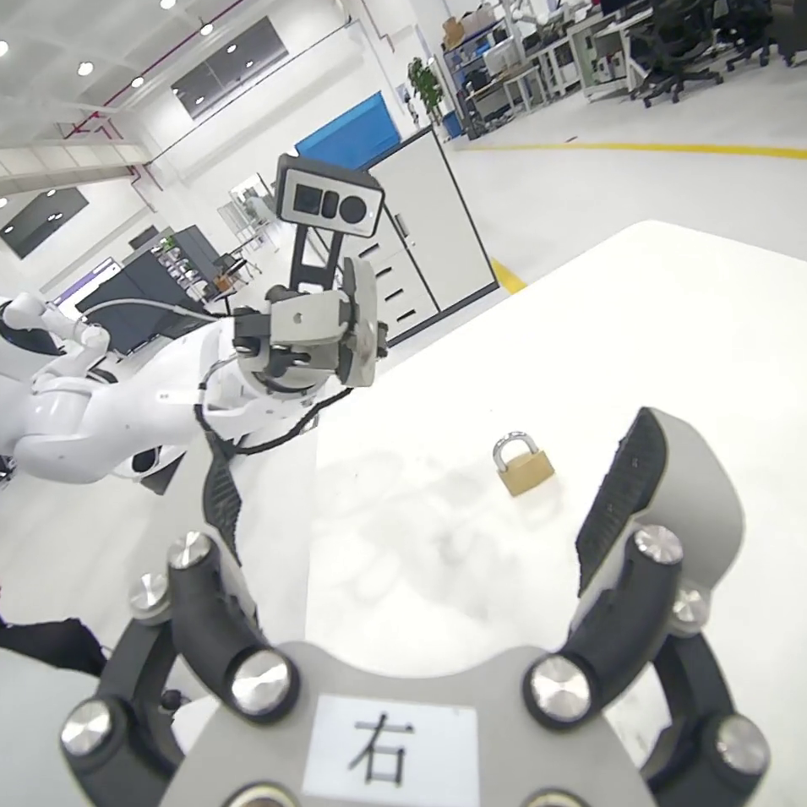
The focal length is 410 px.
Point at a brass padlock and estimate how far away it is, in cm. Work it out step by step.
Pixel: (528, 468)
Endpoints: (498, 473), (540, 449)
Span in the image = √((540 - 498)² + (473 - 449)²) = 48 px
Physical span ≈ 4.2 cm
Distance from the camera = focal length · physical span / span in the image = 410 · 4.2 / 48 = 35.9 cm
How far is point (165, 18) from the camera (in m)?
4.75
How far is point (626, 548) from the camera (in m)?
0.08
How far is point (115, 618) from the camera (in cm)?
192.9
